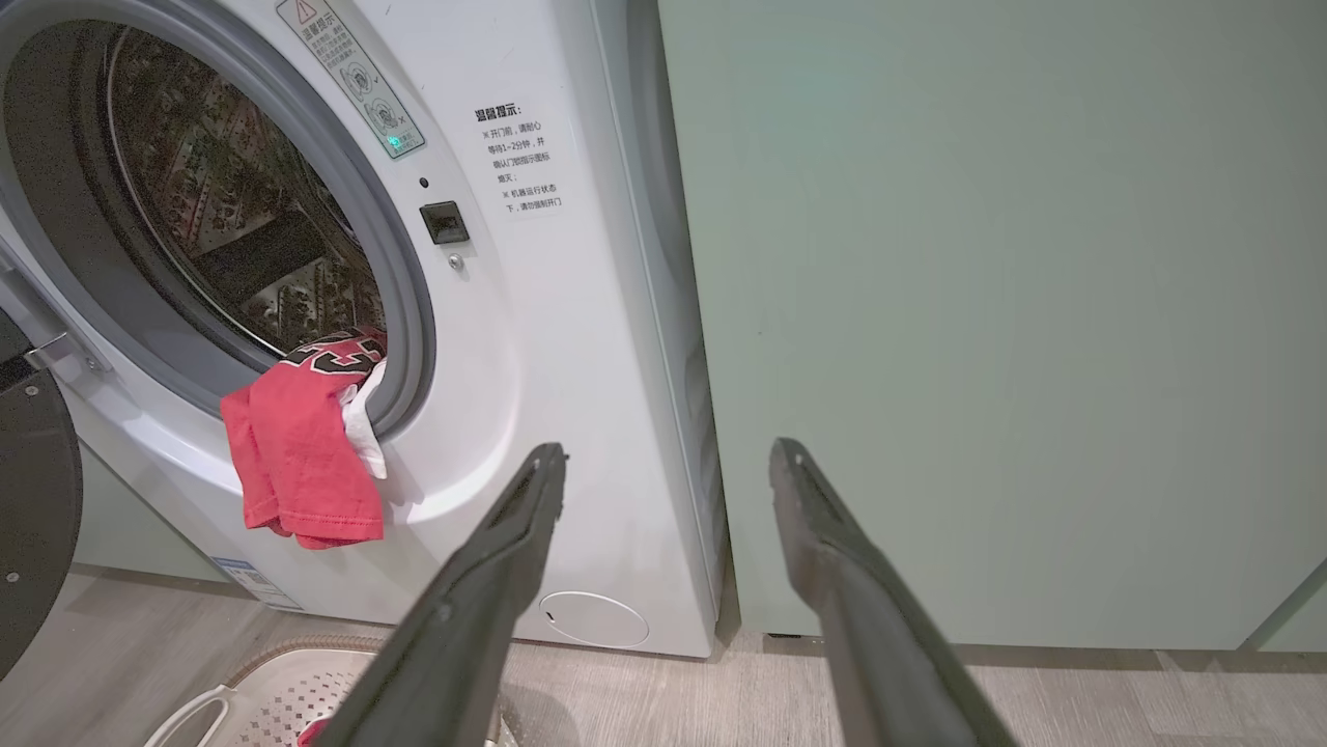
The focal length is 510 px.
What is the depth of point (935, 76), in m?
0.19
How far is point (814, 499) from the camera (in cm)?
7.9
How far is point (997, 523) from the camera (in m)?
0.33
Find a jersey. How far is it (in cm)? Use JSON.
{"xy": [305, 455], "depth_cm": 39.6}
